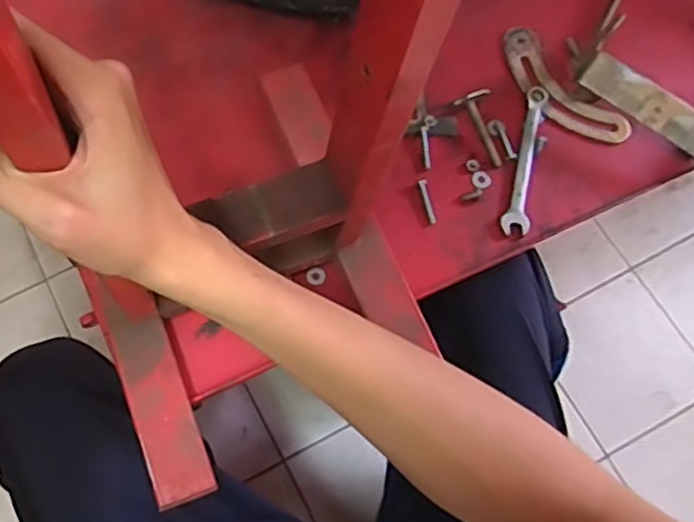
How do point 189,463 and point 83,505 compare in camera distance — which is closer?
point 189,463

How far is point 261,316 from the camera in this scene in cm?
31.0

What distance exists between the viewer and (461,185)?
576 millimetres

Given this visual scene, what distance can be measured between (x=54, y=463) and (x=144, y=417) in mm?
119

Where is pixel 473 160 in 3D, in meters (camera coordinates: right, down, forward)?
(0.099, -0.084, 0.582)

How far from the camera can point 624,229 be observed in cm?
115.2

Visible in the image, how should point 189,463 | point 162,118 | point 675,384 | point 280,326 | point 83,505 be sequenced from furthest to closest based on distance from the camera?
1. point 675,384
2. point 162,118
3. point 83,505
4. point 189,463
5. point 280,326

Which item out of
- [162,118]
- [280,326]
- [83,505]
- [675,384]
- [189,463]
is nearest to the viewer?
[280,326]

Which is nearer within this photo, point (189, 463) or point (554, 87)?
point (189, 463)

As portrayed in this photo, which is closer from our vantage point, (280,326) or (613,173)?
(280,326)

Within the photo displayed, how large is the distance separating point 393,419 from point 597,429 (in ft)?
2.64

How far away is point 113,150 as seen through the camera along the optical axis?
0.25 metres

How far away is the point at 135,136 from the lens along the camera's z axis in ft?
0.87

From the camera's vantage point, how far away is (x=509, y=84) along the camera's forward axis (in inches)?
24.02

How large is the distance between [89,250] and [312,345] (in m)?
0.12

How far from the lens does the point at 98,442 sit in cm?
51.7

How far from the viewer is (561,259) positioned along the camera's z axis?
1.12m

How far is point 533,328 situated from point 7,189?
46.5 cm

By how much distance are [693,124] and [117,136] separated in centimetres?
47.9

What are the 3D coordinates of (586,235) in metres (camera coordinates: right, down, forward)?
(0.363, -0.043, 1.139)

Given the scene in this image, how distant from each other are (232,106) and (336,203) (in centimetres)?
17.9

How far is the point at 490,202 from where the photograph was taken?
1.872 feet

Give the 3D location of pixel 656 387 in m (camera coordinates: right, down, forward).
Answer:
(0.439, 0.182, 1.088)
